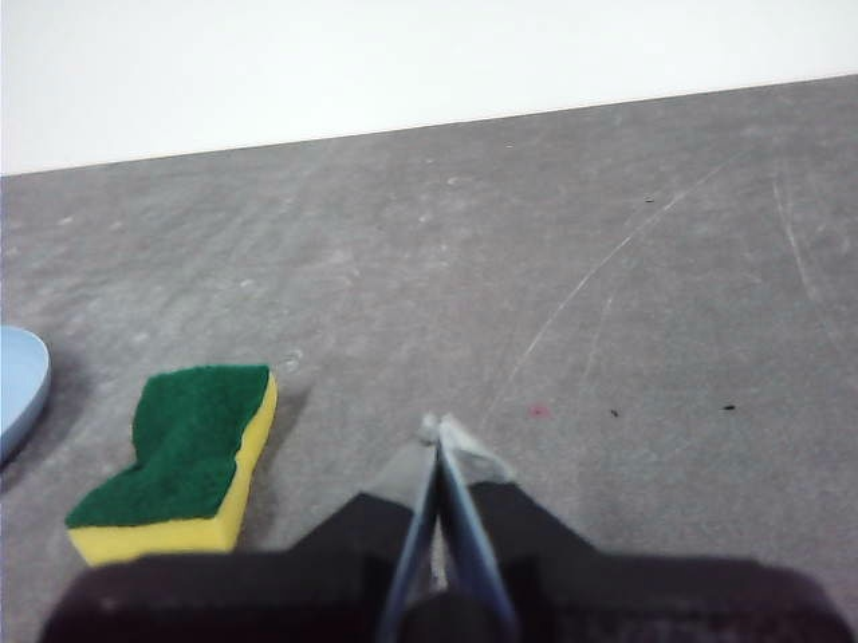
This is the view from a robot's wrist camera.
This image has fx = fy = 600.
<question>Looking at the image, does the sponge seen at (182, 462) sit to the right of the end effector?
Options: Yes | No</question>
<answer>No</answer>
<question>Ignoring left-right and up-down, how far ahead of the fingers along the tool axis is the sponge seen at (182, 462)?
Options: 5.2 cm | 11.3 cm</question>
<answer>11.3 cm</answer>
